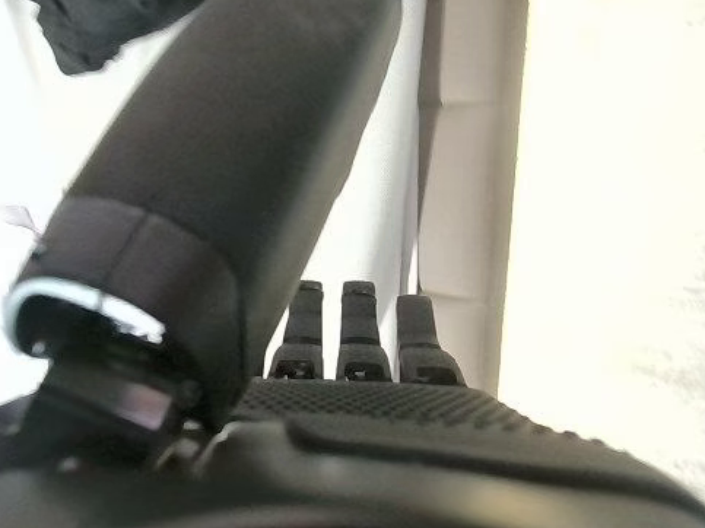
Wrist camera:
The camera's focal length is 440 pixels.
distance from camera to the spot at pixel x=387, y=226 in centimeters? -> 56.7 cm.
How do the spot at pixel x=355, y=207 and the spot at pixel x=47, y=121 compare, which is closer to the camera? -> The spot at pixel x=355, y=207.
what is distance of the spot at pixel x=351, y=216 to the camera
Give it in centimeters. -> 54.6 cm.
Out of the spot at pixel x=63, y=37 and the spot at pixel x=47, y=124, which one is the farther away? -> The spot at pixel x=47, y=124.
